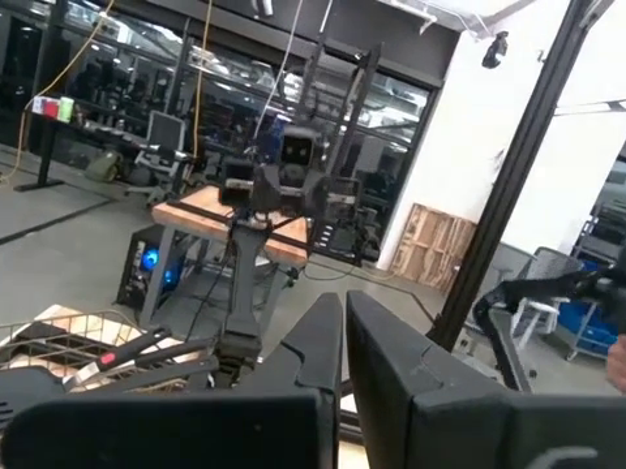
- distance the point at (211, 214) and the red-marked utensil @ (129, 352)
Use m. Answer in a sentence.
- The red-marked utensil @ (129, 352) lies at a distance from the point at (211, 214) of about 1.58 m.
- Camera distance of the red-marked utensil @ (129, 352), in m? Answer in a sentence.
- The depth of the red-marked utensil @ (129, 352) is 0.64 m.
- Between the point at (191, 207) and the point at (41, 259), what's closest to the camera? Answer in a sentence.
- When the point at (191, 207) and the point at (41, 259) are compared by distance to the camera, the closer is the point at (191, 207).
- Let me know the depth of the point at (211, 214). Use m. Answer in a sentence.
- The estimated depth of the point at (211, 214) from the camera is 2.18 m.
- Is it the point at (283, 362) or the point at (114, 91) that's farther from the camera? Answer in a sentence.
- In this photo, of the point at (283, 362) and the point at (114, 91), the more distant one is the point at (114, 91).
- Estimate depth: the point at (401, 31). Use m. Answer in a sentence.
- Measured from the camera, the point at (401, 31) is 4.71 m away.
